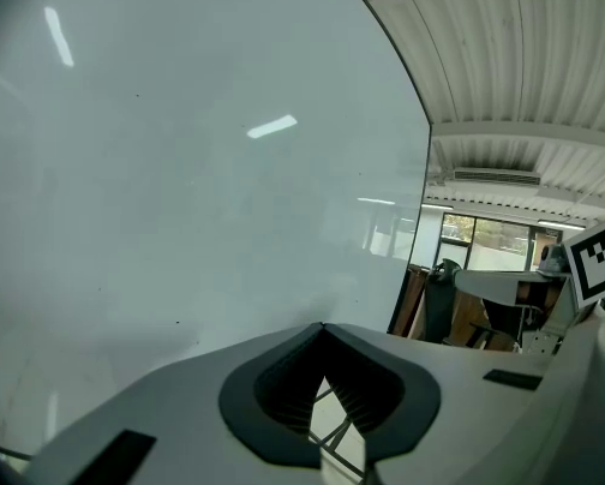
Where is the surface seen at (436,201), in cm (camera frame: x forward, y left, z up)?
(435.2, -387.9, 119.6)

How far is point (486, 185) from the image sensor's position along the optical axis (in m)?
2.020

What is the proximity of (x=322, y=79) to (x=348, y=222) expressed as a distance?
0.221 m

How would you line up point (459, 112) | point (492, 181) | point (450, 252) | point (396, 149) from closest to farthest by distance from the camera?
1. point (396, 149)
2. point (459, 112)
3. point (492, 181)
4. point (450, 252)

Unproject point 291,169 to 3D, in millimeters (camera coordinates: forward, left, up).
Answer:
(202, 14, 84)

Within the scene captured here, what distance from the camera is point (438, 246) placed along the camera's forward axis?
4.502 meters

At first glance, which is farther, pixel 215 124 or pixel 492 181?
pixel 492 181

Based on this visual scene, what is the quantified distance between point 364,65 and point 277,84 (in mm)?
217

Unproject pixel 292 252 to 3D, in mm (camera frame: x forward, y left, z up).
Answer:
(231, 13, -13)

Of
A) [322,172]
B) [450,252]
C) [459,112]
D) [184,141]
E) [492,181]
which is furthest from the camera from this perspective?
[450,252]

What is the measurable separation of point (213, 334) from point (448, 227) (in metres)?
6.026

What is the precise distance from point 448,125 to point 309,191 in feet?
9.042

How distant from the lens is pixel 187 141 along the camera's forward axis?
0.426 feet

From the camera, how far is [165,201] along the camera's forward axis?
5.19 inches

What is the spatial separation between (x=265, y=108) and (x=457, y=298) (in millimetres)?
2140

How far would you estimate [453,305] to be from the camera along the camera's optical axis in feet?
3.814

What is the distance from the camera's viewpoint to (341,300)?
334mm

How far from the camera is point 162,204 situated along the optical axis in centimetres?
13.2

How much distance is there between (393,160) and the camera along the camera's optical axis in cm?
35.9

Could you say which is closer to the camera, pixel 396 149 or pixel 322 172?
pixel 322 172

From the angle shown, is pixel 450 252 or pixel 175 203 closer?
pixel 175 203

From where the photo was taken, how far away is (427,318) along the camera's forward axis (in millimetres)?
996

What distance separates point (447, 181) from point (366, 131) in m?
3.553
